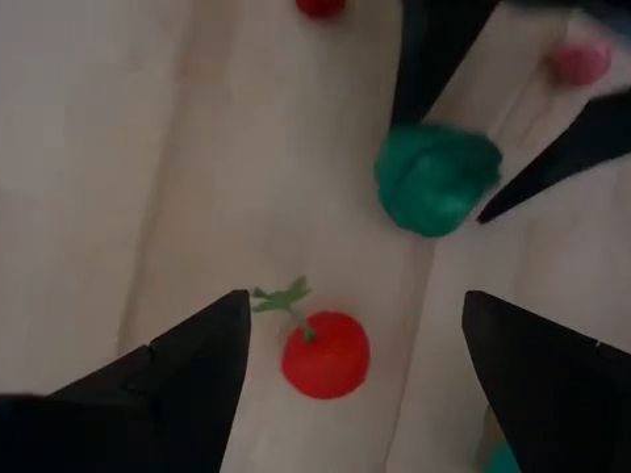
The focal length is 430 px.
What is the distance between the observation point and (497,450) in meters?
0.217

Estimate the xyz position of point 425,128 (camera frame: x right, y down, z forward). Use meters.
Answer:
(0.046, -0.046, 0.180)

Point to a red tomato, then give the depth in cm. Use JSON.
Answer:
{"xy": [326, 352], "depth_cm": 17.8}

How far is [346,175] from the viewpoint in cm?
20.7

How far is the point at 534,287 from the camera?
221 mm

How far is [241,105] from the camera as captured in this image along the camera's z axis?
0.658 ft

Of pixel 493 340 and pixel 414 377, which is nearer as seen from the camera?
pixel 493 340

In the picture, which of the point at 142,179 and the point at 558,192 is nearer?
the point at 142,179

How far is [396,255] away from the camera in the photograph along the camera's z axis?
0.211 metres

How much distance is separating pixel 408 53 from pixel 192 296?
0.464ft

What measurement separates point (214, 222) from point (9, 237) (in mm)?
89

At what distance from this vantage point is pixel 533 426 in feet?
0.256

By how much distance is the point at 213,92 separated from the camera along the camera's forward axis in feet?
0.653

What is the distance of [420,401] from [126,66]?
0.699 feet

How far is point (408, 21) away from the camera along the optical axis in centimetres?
16.5

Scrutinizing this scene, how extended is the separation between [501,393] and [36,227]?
195 mm

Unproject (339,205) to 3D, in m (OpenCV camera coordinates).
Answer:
(0.012, -0.015, 0.207)

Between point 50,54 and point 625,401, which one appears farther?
point 50,54
